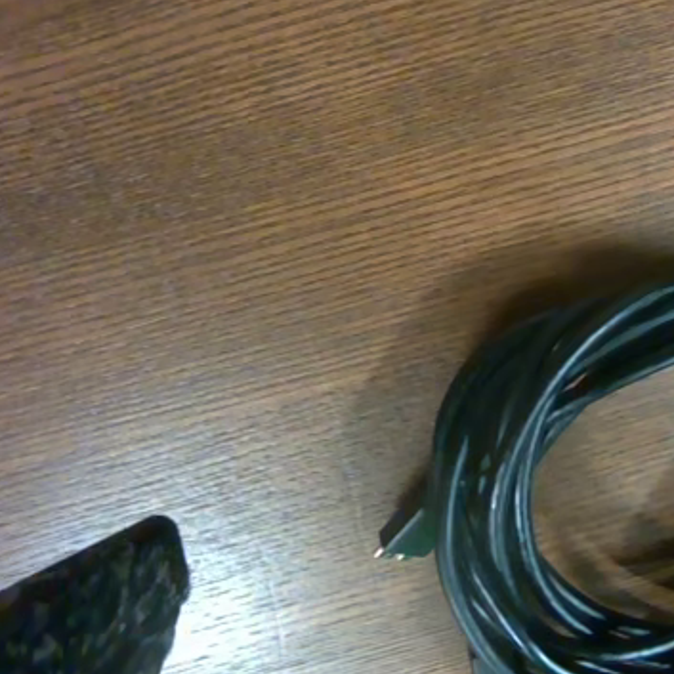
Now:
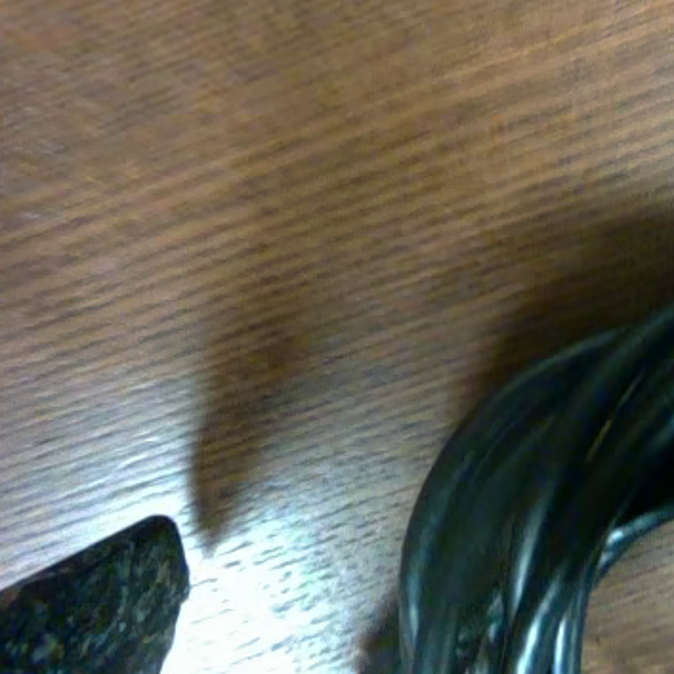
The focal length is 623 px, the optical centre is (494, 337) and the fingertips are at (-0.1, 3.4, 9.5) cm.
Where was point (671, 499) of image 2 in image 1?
[587, 393]
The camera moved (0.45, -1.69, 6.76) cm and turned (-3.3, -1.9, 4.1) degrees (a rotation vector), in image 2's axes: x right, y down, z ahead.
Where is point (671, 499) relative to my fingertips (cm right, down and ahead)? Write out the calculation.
In image 1: (587, 393)
Lens distortion: small
With the camera's turn undone = (587, 393) rotated by (3.3, 1.9, -4.1) degrees = (610, 350)
Parallax in y = 350 - 499 = -149 px
Pixels from centre = 350 - 337 = 13 px
Depth = (focal length × move down - pixels from centre × move ahead) / parallax = (623 × (-1.69) - 13 × 6.76) / (-149) = (-1052.87 - 87.88) / (-149) = -1140.75 / (-149) = 7.7 cm
Right of the camera = (x - centre x) × depth / focal length = (671 - 494) × 7.7 / 623 = 2.2 cm
Down from the camera = (y - centre y) × depth / focal length = (499 - 337) × 7.7 / 623 = 2.0 cm
Offset = (right, down, depth) - fingertips = (2.2, 2.0, 7.7) - (-0.1, 3.4, 9.5) = (2.3, -1.4, -1.8) cm
Between the fingers? no
